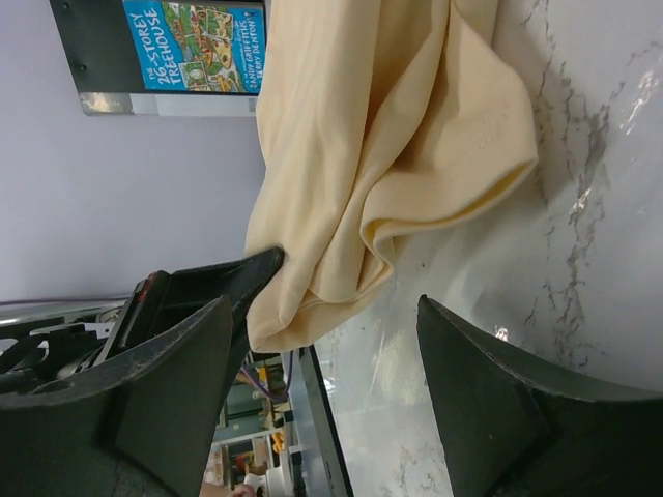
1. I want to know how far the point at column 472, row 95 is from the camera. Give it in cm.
About 11.6 cm.
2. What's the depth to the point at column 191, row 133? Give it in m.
Roughly 0.787 m from the viewpoint.
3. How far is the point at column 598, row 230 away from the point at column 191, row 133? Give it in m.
The distance is about 0.801 m.
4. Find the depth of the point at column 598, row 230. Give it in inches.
That's 3.7 in.
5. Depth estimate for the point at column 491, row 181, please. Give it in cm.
It's 10.7 cm away.
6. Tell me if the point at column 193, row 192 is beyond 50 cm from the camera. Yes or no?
yes
